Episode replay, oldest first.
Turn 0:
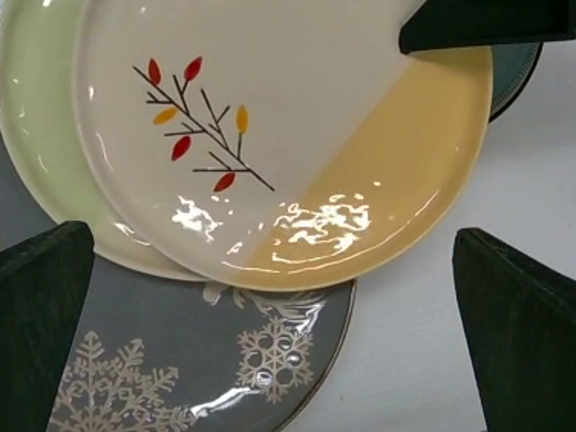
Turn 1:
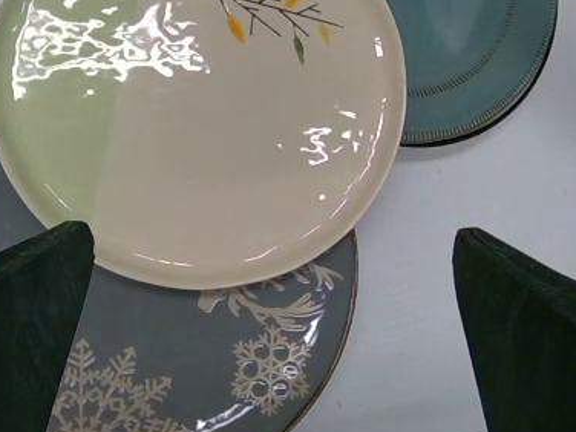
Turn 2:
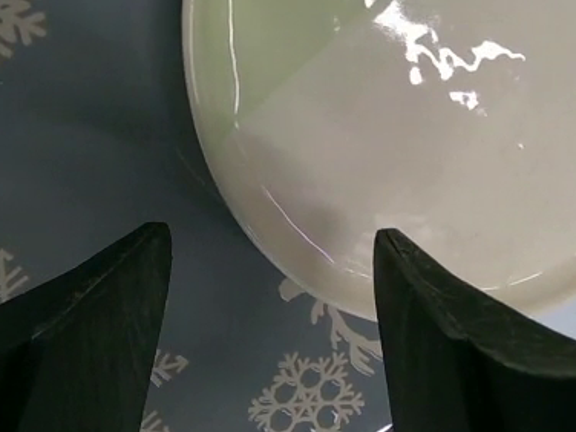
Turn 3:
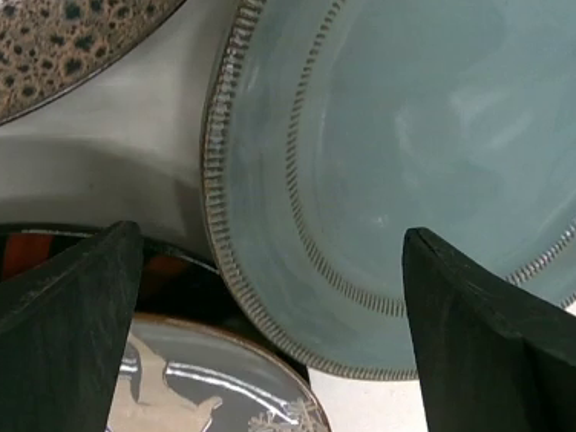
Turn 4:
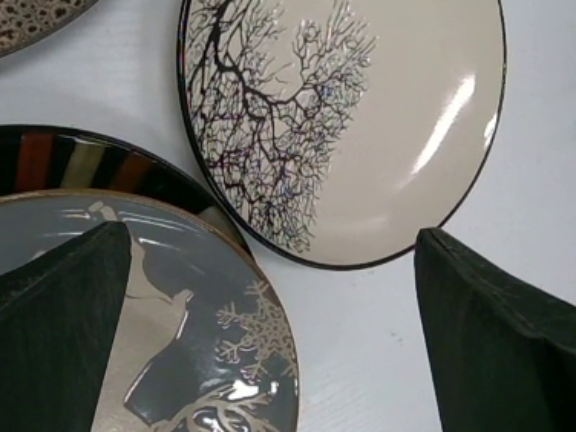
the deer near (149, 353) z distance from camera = 27 centimetres
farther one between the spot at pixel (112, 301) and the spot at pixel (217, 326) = the spot at pixel (217, 326)
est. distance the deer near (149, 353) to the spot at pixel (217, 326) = 3 centimetres
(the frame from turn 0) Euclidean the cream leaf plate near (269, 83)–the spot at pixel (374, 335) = 17 centimetres
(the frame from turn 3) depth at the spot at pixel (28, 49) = 14 centimetres
